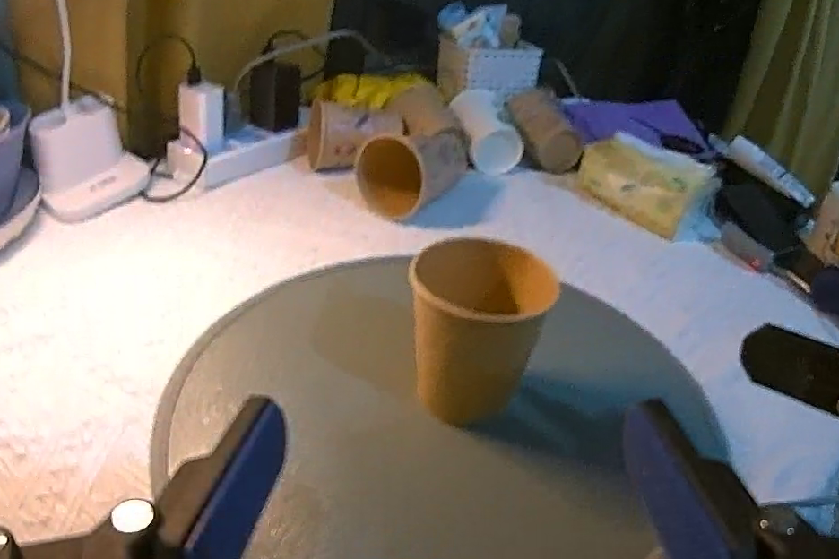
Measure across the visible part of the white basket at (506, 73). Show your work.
Physical size ≈ 11.8 cm
Edge pixels: (438, 69), (537, 77)
Size in pixels = √((537 - 438)² + (77 - 69)²) = 99 px
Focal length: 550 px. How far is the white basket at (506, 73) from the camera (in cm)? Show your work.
Distance from the camera = focal length × physical size / size in pixels = 550 × 11.8 / 99 = 65.6 cm
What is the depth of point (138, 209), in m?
0.422
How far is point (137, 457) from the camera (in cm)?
22.6
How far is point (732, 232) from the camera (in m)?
0.479
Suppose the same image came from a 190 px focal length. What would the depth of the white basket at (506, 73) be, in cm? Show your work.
Distance from the camera = focal length × physical size / size in pixels = 190 × 11.8 / 99 = 22.6 cm
